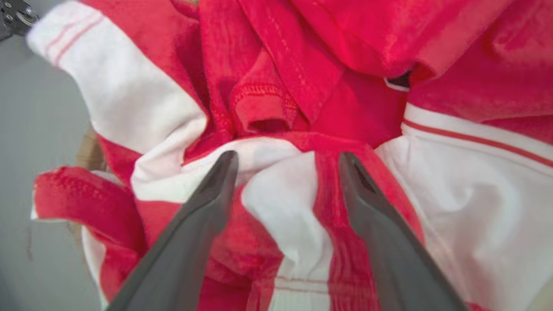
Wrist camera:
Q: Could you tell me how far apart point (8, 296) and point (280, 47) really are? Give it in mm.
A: 413
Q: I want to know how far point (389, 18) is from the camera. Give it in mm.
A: 121
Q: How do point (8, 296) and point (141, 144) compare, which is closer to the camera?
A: point (141, 144)
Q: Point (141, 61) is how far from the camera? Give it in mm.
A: 93
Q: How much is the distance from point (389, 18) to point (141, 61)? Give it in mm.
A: 114
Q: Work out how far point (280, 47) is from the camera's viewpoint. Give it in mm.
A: 132
